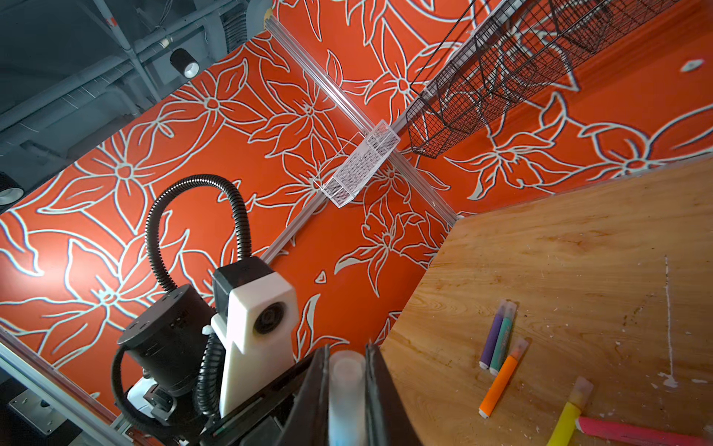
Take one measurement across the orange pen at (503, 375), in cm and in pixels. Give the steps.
True span ≈ 13.4 cm
Edge pixels: (482, 416), (524, 339)
Span in pixels = √((524 - 482)² + (416 - 339)²) = 88 px
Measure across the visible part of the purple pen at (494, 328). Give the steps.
True span ≈ 13.5 cm
Edge pixels: (483, 368), (503, 299)
Span in pixels = √((503 - 483)² + (368 - 299)²) = 72 px
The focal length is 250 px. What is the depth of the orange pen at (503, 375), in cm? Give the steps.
Depth = focal length × true span / span in pixels = 250 × 13.4 / 88 = 38.1 cm
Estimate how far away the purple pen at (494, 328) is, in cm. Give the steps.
Depth = focal length × true span / span in pixels = 250 × 13.5 / 72 = 46.9 cm
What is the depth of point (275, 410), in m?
0.150
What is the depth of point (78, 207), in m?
0.626
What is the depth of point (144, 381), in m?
0.242
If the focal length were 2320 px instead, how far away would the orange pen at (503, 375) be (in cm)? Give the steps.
Depth = focal length × true span / span in pixels = 2320 × 13.4 / 88 = 353.3 cm
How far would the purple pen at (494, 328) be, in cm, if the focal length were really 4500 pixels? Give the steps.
Depth = focal length × true span / span in pixels = 4500 × 13.5 / 72 = 843.8 cm
